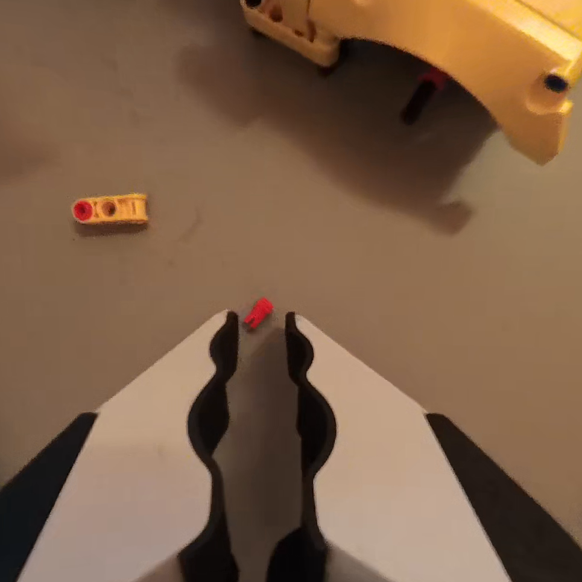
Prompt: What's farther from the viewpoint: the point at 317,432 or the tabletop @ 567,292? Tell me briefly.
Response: My answer is the tabletop @ 567,292.

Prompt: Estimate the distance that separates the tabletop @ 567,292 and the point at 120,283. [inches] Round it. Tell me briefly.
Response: The distance is about 6 in.

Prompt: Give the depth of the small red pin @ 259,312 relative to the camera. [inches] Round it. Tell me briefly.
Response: It's roughly 6 in from the lens.

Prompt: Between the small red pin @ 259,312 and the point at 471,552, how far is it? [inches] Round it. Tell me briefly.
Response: Around 4 in, point to point.

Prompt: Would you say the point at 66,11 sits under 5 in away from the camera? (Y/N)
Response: N

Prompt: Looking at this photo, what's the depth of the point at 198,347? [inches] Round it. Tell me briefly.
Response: 4 in, roughly.

